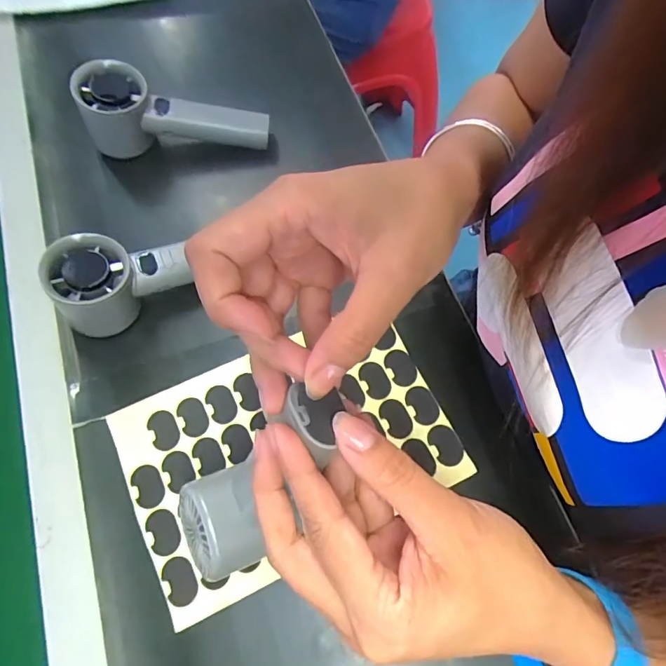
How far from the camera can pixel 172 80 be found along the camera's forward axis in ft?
1.776

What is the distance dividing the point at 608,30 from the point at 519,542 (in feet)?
0.581

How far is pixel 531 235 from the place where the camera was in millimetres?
219

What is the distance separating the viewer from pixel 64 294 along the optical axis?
0.326 metres

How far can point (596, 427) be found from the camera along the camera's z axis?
201 mm

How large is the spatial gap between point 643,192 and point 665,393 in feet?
0.256

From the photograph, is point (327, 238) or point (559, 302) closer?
point (327, 238)

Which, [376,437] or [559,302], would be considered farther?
[559,302]

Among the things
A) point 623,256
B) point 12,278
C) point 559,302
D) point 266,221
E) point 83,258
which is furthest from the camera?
point 12,278

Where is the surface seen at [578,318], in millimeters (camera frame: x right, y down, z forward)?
(109, -6, 209)

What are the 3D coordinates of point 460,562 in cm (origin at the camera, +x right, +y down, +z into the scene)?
(4.5, 8.1, 16.6)

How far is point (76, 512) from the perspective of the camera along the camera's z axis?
0.313 meters

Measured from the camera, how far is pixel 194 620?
29.0 cm

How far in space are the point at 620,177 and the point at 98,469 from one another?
0.347 m

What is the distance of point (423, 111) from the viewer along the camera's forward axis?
1066 mm

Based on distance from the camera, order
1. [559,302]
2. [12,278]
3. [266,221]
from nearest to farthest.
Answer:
[266,221], [559,302], [12,278]

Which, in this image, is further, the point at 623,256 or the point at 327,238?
the point at 623,256

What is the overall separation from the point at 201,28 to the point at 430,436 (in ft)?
1.547

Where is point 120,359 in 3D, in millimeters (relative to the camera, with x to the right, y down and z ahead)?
(-160, 20, 353)

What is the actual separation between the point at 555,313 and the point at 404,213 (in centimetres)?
9.3

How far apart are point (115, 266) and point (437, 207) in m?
0.245

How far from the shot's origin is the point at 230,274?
0.164m

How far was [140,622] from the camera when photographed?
0.970 ft
